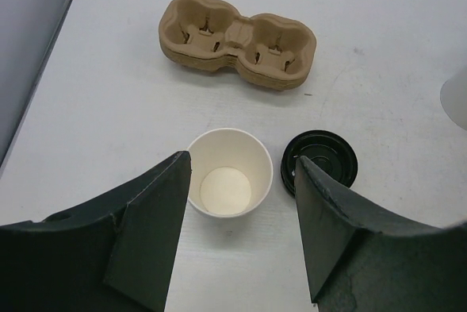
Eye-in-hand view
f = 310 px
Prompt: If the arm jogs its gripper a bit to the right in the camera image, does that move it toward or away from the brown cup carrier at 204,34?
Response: away from

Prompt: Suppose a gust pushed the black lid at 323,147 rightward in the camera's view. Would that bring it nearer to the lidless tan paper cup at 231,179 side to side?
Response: no

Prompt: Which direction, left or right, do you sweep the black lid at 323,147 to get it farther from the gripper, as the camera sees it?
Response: right

